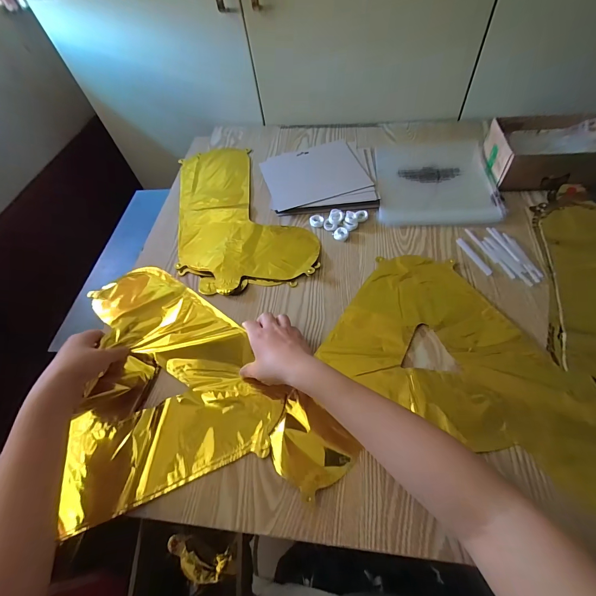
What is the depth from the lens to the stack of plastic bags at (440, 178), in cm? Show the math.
Edge pixels: (377, 190), (495, 183)
Actual span across the view ~ 23.1 cm
Span in the image = sqrt((495 - 377)**2 + (190 - 183)**2) = 118 px
Focal length ~ 310 px
Depth = focal length * actual span / span in the image = 310 * 23.1 / 118 = 60.7 cm
